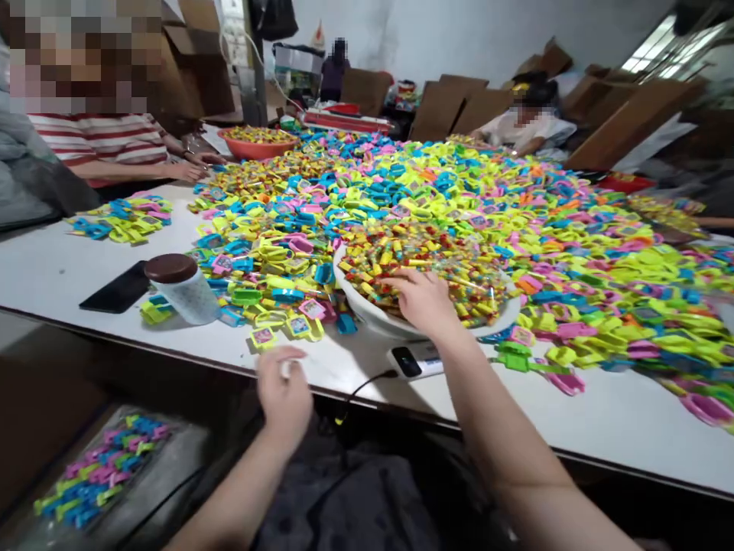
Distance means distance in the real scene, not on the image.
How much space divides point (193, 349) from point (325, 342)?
24.5 centimetres

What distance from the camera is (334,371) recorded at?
413 mm

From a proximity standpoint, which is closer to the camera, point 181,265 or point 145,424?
point 181,265

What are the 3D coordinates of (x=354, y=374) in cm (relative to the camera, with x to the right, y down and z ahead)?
(-2.4, 22.4, 41.2)

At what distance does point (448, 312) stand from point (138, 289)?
0.57m

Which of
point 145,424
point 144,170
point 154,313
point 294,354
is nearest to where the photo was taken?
point 294,354

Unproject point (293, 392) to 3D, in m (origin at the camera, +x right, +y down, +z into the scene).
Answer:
(-0.083, 0.171, 0.257)

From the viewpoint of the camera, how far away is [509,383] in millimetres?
614

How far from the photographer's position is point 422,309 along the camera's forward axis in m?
0.33

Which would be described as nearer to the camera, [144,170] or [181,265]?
[181,265]

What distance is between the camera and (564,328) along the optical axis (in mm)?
582

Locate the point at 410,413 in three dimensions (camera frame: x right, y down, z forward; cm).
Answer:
(6.8, 29.6, 40.4)

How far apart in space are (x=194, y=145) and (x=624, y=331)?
2092 millimetres

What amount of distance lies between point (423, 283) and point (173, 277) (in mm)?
350

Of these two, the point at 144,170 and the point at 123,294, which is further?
the point at 144,170

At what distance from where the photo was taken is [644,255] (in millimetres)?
853

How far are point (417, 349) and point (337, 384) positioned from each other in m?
0.16

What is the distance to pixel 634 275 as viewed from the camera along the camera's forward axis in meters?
0.74

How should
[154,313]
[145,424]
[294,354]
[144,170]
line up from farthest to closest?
1. [144,170]
2. [145,424]
3. [154,313]
4. [294,354]

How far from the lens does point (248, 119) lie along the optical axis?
116.3 centimetres

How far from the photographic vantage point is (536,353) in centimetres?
55.5

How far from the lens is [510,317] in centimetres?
43.0

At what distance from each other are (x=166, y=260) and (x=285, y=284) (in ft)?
0.65
